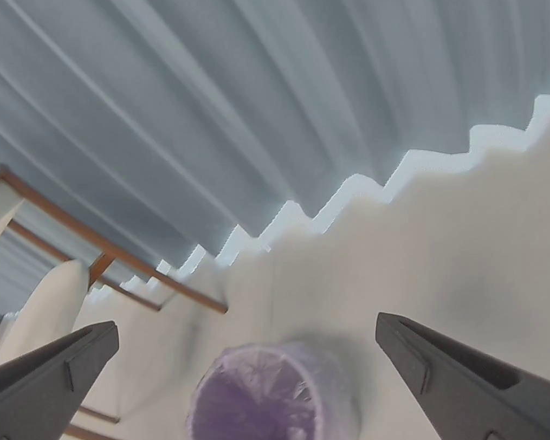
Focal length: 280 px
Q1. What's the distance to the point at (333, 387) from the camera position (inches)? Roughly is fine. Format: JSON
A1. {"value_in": 14}

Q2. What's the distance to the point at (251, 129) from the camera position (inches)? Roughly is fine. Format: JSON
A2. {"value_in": 23}

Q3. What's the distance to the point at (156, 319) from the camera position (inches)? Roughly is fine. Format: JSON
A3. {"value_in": 38}

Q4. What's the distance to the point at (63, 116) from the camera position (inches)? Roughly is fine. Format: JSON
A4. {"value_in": 21}

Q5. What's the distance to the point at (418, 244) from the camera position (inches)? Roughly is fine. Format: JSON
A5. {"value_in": 24}

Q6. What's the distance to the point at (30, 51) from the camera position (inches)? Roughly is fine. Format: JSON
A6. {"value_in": 17}

